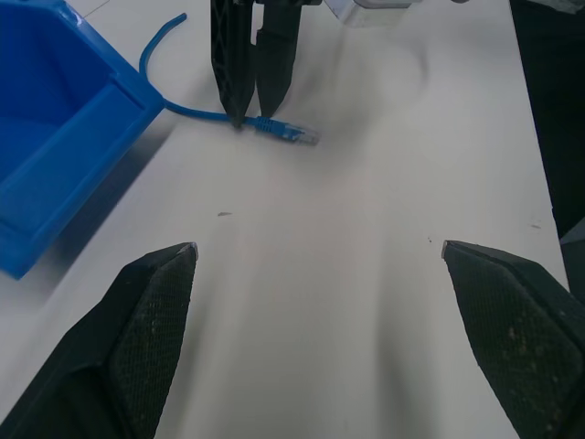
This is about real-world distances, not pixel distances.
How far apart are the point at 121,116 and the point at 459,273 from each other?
169 millimetres

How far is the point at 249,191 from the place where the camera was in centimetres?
19.5

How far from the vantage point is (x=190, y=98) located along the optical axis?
24.6 cm

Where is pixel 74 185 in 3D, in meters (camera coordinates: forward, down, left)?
(0.158, -0.016, 0.097)

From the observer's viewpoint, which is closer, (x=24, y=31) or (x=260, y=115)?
(x=24, y=31)

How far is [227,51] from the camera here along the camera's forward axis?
187mm

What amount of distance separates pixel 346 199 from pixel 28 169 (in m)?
0.14

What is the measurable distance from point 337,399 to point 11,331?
0.453ft

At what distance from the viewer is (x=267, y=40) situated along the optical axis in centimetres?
20.0

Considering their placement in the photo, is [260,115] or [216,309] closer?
[216,309]

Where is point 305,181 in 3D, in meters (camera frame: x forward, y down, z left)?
(0.199, -0.022, -0.007)

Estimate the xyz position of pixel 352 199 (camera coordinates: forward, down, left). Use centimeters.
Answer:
(19.0, -1.1, -3.1)

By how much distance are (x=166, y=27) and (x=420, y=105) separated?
219mm

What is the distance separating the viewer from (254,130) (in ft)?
0.74

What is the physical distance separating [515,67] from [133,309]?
1.013 feet

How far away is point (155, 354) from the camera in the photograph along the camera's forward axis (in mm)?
72

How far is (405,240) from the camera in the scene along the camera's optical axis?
175 millimetres

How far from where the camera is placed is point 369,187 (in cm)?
19.6

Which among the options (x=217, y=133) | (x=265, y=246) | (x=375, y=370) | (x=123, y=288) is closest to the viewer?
(x=123, y=288)

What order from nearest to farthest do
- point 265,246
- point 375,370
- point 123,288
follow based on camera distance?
point 123,288 < point 375,370 < point 265,246

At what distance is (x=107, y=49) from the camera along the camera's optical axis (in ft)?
0.59

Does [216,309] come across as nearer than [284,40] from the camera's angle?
Yes

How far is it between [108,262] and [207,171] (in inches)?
2.80
